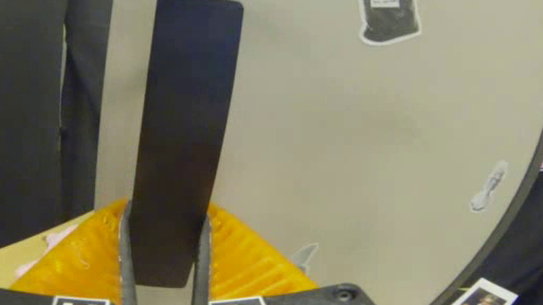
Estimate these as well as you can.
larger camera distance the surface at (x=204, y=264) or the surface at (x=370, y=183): surface at (x=370, y=183)
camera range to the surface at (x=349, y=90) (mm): 194
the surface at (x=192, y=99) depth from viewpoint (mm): 118
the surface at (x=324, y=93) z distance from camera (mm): 194
